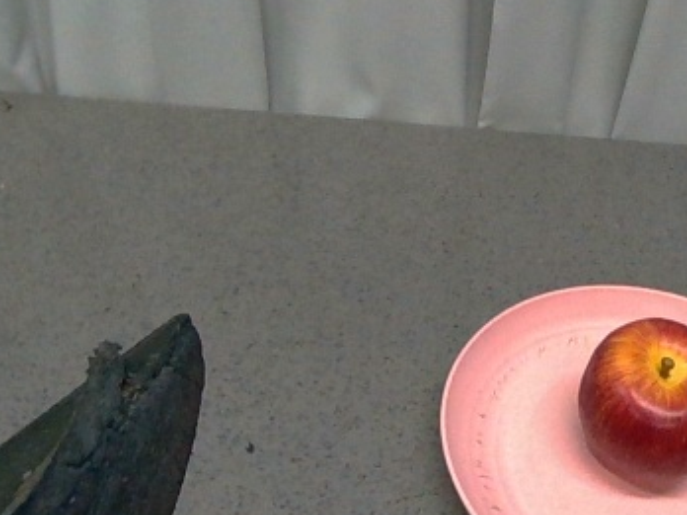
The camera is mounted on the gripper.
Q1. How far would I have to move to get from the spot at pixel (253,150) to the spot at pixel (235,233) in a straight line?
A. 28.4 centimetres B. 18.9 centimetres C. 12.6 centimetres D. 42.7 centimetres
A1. C

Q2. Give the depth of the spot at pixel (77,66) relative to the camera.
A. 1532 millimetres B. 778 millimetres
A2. B

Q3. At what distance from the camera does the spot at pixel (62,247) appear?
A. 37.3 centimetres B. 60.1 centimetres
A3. B

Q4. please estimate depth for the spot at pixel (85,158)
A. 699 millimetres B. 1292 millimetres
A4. A

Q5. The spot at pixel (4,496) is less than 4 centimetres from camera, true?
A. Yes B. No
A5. B

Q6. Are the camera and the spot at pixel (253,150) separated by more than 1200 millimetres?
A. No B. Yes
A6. A

